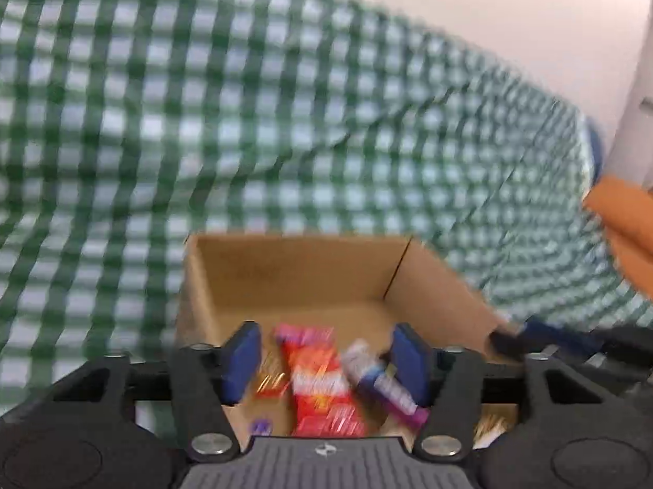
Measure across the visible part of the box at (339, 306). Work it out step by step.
Actual span ≈ 13.0 cm
Opposite edges: (339, 349), (341, 236)
Span in pixels = √((341 - 339)² + (349 - 236)²) = 113 px
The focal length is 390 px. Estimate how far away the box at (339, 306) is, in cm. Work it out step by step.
Distance = focal length · actual span / span in pixels = 390 · 13.0 / 113 = 44.9 cm
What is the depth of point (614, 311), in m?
0.77
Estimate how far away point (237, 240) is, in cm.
38.3
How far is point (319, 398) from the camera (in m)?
0.34
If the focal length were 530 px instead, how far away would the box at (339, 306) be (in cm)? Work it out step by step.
Distance = focal length · actual span / span in pixels = 530 · 13.0 / 113 = 61.0 cm
